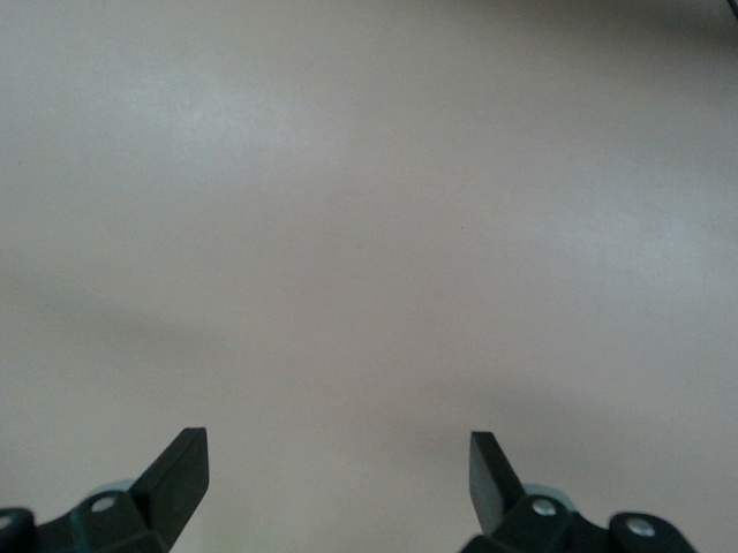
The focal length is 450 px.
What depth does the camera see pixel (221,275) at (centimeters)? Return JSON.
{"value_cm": 56.0}

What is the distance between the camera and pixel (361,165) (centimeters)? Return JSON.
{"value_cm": 54.2}

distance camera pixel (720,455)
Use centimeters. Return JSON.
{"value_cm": 56.8}

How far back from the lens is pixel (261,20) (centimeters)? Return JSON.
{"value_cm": 52.7}

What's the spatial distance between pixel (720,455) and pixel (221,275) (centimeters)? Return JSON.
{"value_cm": 67.6}

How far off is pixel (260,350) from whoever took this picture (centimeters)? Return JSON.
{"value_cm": 56.9}

